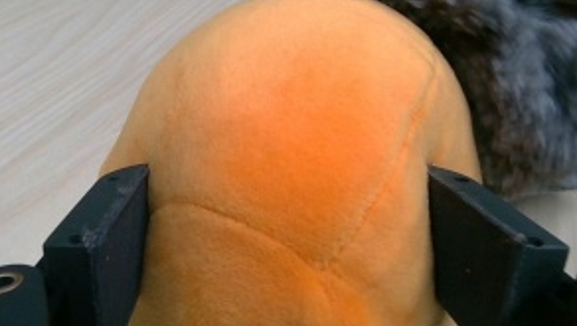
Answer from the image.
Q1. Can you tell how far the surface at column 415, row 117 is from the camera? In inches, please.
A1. 3.4 in

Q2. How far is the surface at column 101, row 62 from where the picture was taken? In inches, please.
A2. 10.9 in

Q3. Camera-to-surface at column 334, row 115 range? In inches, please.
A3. 3.2 in

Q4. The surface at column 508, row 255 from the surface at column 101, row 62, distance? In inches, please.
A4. 10.8 in

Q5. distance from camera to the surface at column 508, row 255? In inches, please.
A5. 2.8 in

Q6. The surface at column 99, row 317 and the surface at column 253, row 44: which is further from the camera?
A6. the surface at column 253, row 44

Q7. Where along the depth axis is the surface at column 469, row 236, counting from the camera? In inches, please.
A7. 3.2 in

